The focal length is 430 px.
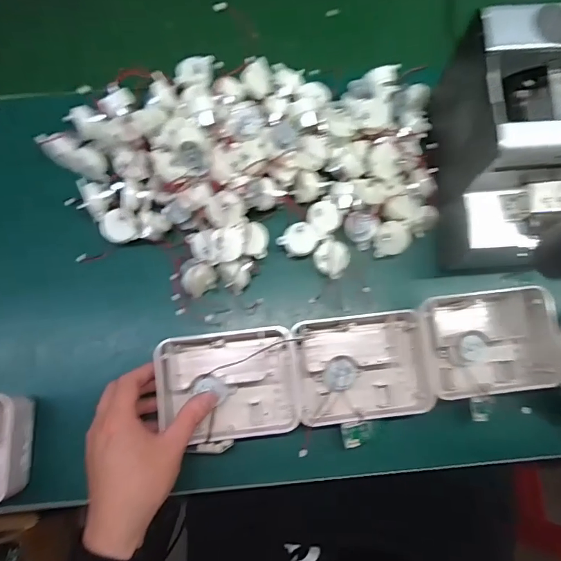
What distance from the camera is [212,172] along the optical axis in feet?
1.351

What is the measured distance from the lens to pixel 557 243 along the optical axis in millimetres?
303

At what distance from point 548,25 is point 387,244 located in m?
0.208

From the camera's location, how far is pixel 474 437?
0.454 meters

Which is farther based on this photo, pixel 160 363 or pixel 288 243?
pixel 288 243

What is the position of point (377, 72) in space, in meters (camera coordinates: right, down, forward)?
(0.103, -0.218, 0.475)

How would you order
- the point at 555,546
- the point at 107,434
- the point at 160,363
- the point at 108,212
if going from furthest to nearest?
the point at 555,546, the point at 108,212, the point at 160,363, the point at 107,434

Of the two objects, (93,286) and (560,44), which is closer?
(560,44)

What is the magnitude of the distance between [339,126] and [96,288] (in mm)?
313

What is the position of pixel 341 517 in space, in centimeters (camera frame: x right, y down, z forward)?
(7.0, 27.3, 46.4)

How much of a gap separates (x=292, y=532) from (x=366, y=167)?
410 millimetres

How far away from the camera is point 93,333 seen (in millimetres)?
447

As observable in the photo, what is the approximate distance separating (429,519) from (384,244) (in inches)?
11.99

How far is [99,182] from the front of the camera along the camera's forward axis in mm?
452

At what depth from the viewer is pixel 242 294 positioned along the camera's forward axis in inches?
17.75

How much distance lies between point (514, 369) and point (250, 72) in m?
0.410

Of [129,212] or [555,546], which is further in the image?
[555,546]

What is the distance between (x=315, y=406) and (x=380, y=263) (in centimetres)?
16.3

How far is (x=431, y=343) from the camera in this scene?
15.69 inches

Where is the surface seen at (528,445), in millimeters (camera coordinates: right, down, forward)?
(261, 174, 429)

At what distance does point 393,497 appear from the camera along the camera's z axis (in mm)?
460

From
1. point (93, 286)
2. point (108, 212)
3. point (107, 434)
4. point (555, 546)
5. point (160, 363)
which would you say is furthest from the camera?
point (555, 546)

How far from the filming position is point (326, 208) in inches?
17.52
